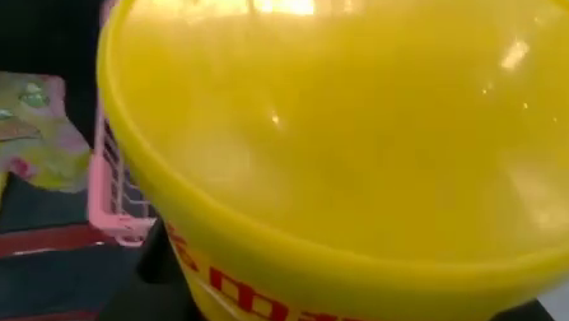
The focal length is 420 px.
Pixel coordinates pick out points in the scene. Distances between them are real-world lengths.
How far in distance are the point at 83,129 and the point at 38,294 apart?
2.042 ft

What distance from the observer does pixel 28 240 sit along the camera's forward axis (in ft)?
1.99

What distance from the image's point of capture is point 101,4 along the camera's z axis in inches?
20.03

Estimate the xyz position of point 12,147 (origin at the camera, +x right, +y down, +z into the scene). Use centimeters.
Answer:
(-36.1, -1.7, 54.2)

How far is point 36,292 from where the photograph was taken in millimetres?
938

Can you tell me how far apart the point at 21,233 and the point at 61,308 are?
0.42 m

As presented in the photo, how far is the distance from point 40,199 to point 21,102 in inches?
7.54

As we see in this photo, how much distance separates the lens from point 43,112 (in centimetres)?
49.0

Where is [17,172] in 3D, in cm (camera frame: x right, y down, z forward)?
(-37.8, 1.8, 57.8)

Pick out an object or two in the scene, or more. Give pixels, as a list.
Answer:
- yellow lid (374, 136)

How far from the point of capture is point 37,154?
549mm

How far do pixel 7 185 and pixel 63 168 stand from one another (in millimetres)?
129

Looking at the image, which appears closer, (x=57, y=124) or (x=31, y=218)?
(x=57, y=124)

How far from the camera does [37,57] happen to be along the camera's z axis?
501 millimetres

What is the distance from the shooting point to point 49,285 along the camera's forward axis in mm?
943

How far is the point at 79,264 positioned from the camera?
0.96m

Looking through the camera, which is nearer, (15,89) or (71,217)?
(15,89)
